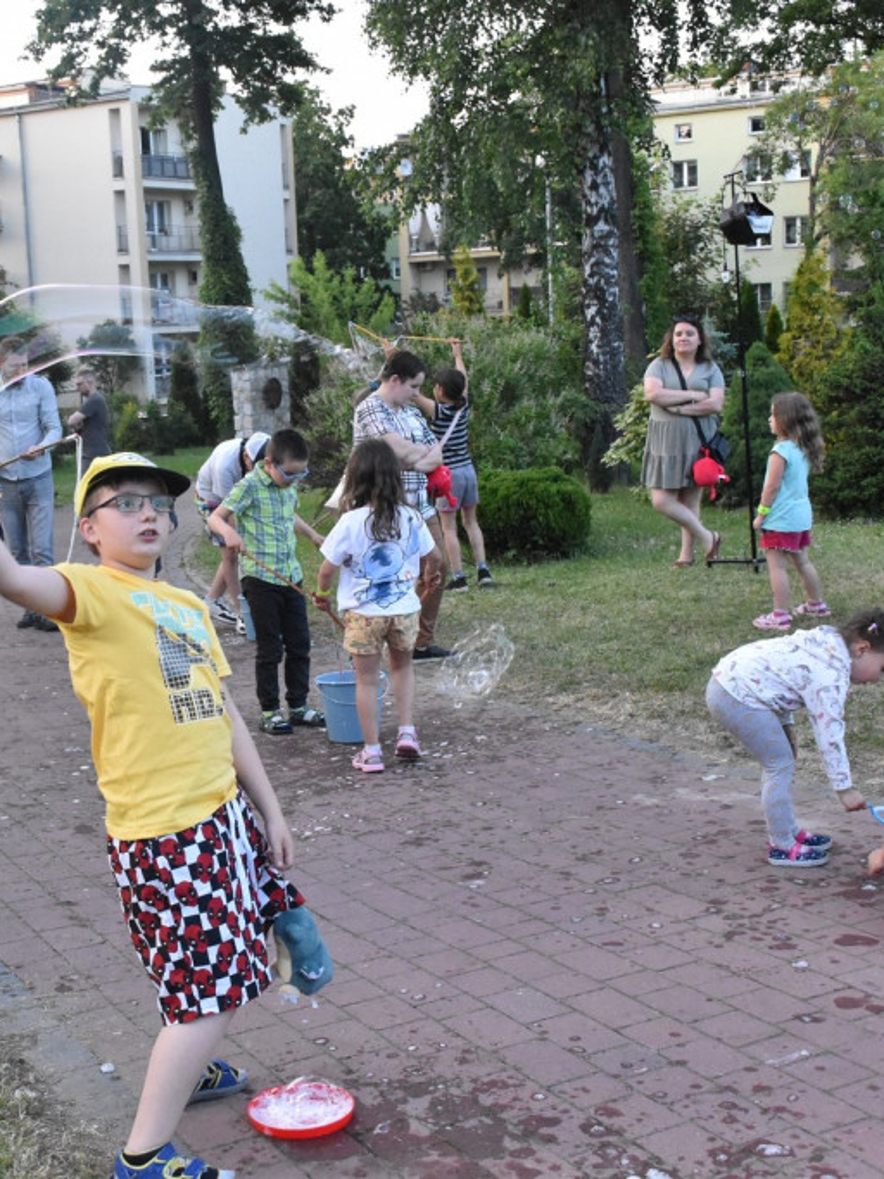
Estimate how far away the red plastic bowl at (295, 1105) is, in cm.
379.5
